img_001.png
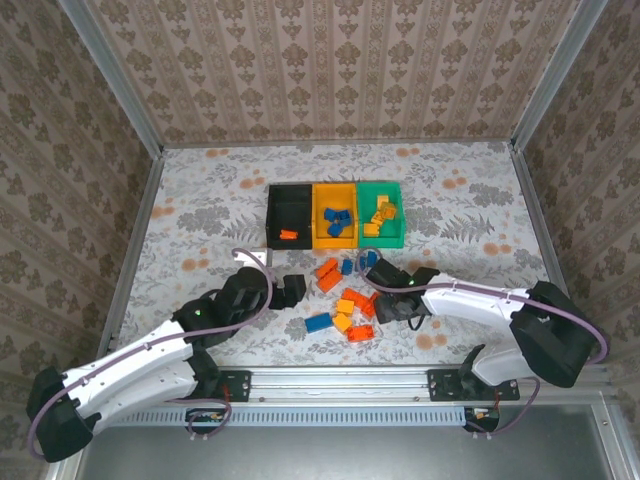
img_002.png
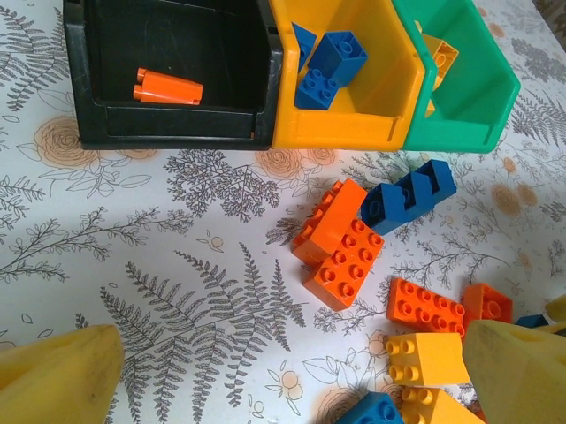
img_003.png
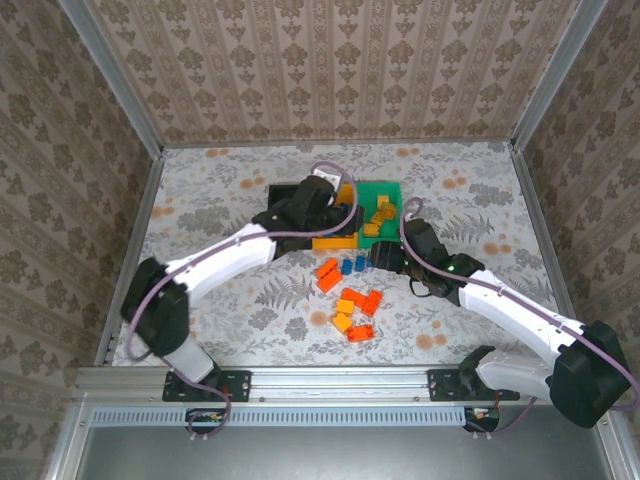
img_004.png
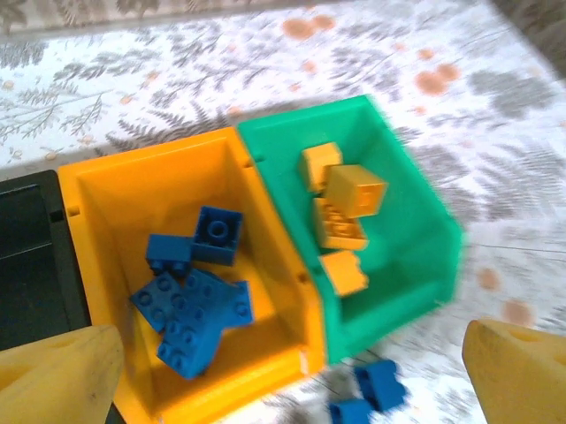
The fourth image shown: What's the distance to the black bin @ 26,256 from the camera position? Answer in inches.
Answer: Around 10.2 inches
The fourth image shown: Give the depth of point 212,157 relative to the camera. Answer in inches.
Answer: Around 10.1 inches
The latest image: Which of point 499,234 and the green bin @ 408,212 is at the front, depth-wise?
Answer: The green bin @ 408,212
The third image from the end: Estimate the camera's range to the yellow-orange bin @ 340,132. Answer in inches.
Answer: Around 10.5 inches
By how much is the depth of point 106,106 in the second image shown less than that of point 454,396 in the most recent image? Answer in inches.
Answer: 3.1 inches
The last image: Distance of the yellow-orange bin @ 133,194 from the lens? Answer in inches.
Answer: Around 10.0 inches
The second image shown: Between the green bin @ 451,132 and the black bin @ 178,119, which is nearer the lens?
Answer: The black bin
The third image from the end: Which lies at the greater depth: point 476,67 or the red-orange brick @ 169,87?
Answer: Point 476,67
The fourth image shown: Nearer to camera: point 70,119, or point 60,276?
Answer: Point 60,276
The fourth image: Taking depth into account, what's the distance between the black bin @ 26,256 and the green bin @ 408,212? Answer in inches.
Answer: Around 11.8 inches
